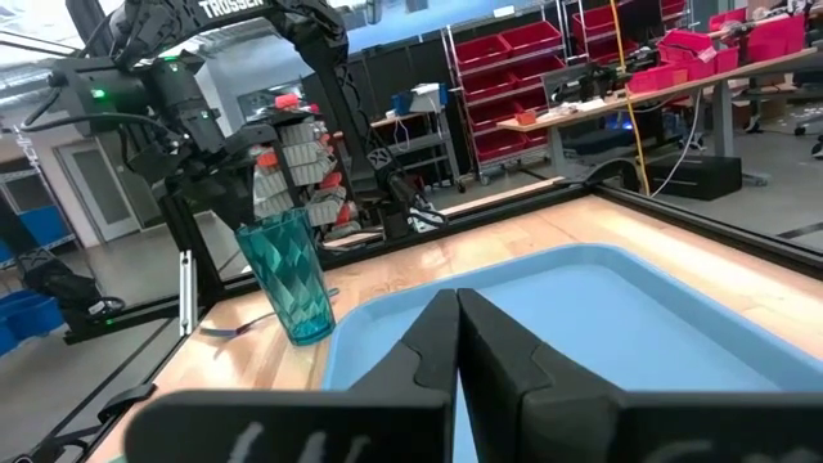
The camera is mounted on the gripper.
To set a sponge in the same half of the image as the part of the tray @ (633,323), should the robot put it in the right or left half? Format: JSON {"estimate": "right"}
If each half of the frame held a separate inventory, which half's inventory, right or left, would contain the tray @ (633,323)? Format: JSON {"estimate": "right"}
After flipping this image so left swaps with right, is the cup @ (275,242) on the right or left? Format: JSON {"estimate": "right"}
